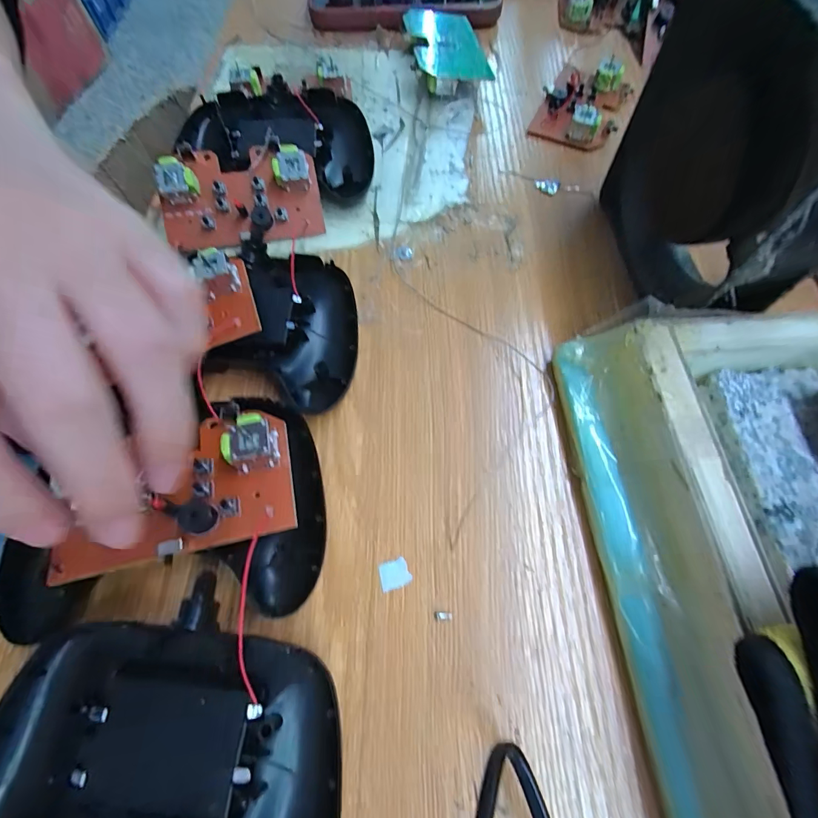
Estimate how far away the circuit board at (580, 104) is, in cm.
29.5
